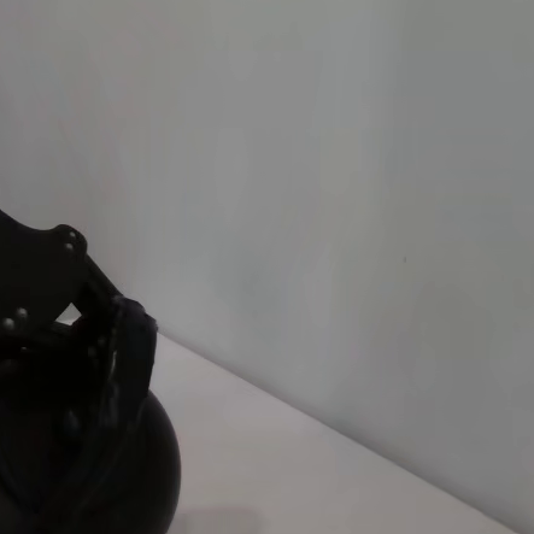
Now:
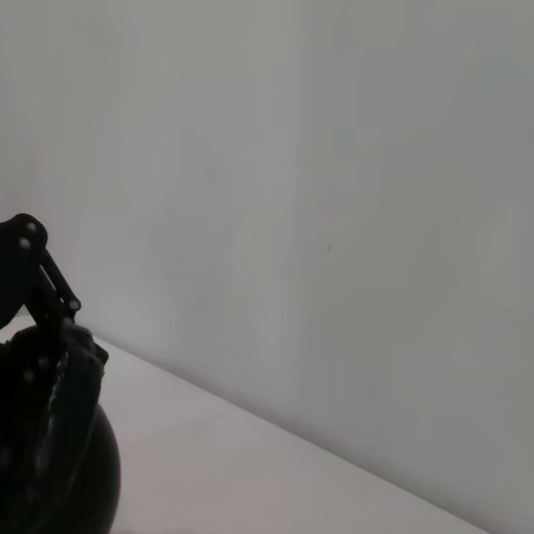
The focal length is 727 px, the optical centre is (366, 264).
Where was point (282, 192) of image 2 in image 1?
[358, 202]
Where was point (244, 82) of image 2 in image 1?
[323, 91]
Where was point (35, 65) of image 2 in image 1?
[116, 70]
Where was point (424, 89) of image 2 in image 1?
[512, 102]
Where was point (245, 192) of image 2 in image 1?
[320, 200]
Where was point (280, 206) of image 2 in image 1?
[355, 216]
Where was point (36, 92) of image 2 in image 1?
[116, 96]
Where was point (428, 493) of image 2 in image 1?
[501, 514]
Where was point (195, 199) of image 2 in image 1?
[270, 206]
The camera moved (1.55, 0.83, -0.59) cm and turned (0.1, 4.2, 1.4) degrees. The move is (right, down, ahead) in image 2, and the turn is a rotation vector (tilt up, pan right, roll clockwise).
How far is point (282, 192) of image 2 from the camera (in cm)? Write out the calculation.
Match in image 1: (358, 202)
Lens distortion: small
Corrected for the turn = (358, 202) rotated by (-0.1, -4.2, -1.4) degrees = (303, 204)
Parallax in x = 303 - 282 = 21 px
Pixels from centre = 303 - 366 = -63 px
Depth = (focal length · move right - pixels from centre · move ahead) / parallax = (727 · 1.55 - (-63) · (-0.59)) / 21 = (1126.85 - 37.17) / 21 = 1089.68 / 21 = 51.9 cm
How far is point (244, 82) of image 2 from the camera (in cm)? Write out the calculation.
Match in image 1: (323, 91)
Lens distortion: small
Corrected for the turn = (323, 91) rotated by (-0.1, -4.2, -1.4) degrees = (265, 93)
Parallax in x = 265 - 244 = 21 px
Pixels from centre = 265 - 366 = -101 px
Depth = (focal length · move right - pixels from centre · move ahead) / parallax = (727 · 1.55 - (-101) · (-0.59)) / 21 = (1126.85 - 59.59) / 21 = 1067.26 / 21 = 50.8 cm
